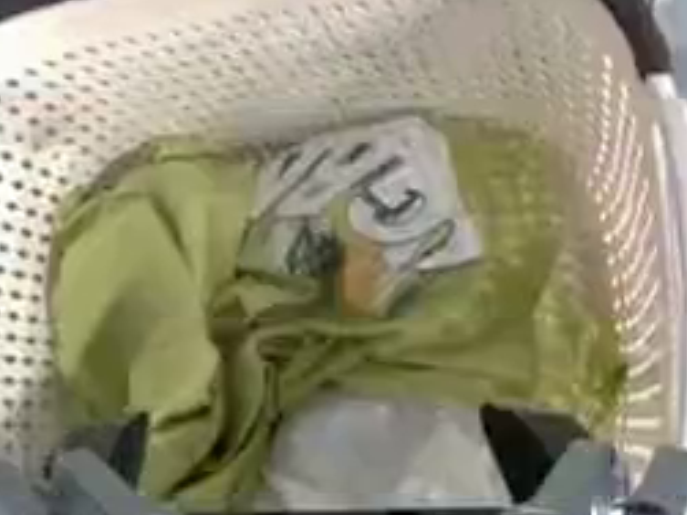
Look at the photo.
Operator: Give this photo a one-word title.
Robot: Laundry
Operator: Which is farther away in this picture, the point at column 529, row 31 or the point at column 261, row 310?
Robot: the point at column 261, row 310
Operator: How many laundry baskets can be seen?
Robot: Just one
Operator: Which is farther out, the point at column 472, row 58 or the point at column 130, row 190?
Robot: the point at column 130, row 190
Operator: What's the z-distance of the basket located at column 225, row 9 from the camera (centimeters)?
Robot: around 39.2 cm
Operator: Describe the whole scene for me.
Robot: The camera looks down into a pale basket with rows of small holes in its sides. Inside is a crumpled pile of green fabric, along with a whitish piece that has dark markings and an orange patch, and another plain whitish piece near the bottom of the view. Dark and grey gripper parts show at the lower edge.
